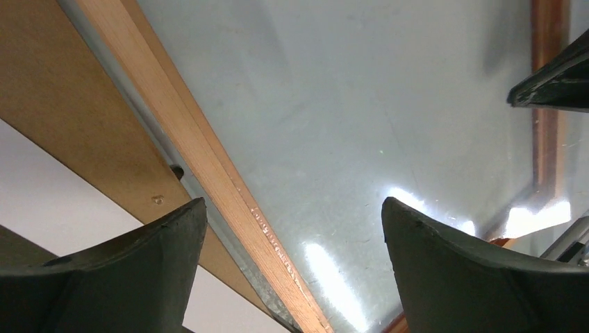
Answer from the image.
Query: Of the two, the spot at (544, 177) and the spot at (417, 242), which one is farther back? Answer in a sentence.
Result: Depth comparison of the spot at (544, 177) and the spot at (417, 242): the farther is the spot at (544, 177).
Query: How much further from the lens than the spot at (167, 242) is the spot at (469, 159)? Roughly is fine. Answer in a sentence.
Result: Relative to the camera, the spot at (469, 159) is deeper than the spot at (167, 242) by 0.17 m.
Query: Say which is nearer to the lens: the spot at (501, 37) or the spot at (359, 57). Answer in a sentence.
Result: In this photo, of the spot at (501, 37) and the spot at (359, 57), the one closer to the camera is the spot at (359, 57).
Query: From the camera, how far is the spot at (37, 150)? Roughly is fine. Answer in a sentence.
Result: The range from the camera to the spot at (37, 150) is 0.13 m.
